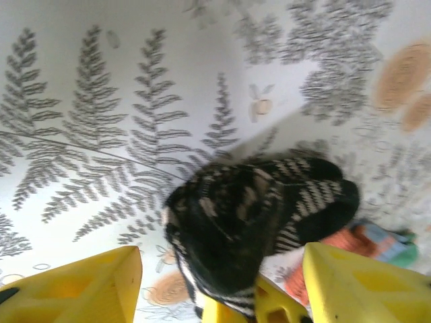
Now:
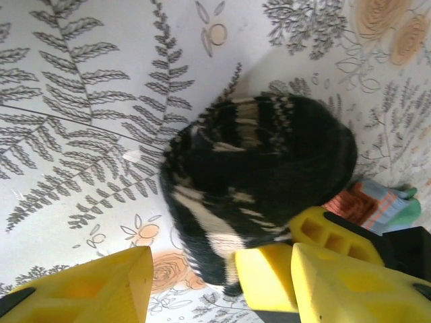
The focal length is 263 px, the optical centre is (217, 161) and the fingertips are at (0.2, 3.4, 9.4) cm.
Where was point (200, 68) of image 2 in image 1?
[245, 130]
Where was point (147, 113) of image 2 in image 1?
[198, 161]
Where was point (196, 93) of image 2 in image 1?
[238, 148]
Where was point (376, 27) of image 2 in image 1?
[390, 103]
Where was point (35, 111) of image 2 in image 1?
[118, 156]
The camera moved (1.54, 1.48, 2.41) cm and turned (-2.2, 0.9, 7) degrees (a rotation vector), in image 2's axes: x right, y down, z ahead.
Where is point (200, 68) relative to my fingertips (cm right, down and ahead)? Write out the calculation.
In image 1: (245, 130)
Lens distortion: small
With the camera's turn undone = (245, 130) rotated by (2.2, -0.9, -7) degrees = (236, 117)
Shift in y = 117 − 68 = 49 px
Pixels from centre = 117 − 161 = -44 px
Depth = (focal length × move down − pixels from centre × move ahead) / shift = (263 × 1.48 − (-44) × 2.41) / 49 = (389.24 − (-106.04)) / 49 = 495.28 / 49 = 10.1 cm
Right of the camera = (x − centre x) × depth / focal length = (200 − 217) × 10.1 / 263 = -0.7 cm
Down from the camera = (y − centre y) × depth / focal length = (68 − 161) × 10.1 / 263 = -3.6 cm
Offset = (right, down, depth) − fingertips = (-0.7, -3.6, 10.1) − (0.2, 3.4, 9.4) = (-0.9, -7.0, 0.7) cm
Would the fingertips close on that exact spot? no
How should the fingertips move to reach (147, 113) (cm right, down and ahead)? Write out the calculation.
In image 1: (198, 161)
Lens distortion: small
With the camera's turn undone = (198, 161) rotated by (2.2, -0.9, -7) degrees = (193, 153)
Shift in x = 193 − 147 = 46 px
Pixels from centre = 193 − 217 = -24 px
Depth = (focal length × move right − pixels from centre × move ahead) / shift = (263 × 1.54 − (-24) × 2.41) / 46 = (405.02 − (-57.84)) / 46 = 462.86 / 46 = 10.1 cm
Right of the camera = (x − centre x) × depth / focal length = (147 − 217) × 10.1 / 263 = -2.7 cm
Down from the camera = (y − centre y) × depth / focal length = (113 − 161) × 10.1 / 263 = -1.8 cm
Offset = (right, down, depth) − fingertips = (-2.7, -1.8, 10.1) − (0.2, 3.4, 9.4) = (-2.9, -5.2, 0.7) cm
Would the fingertips close on that exact spot? no
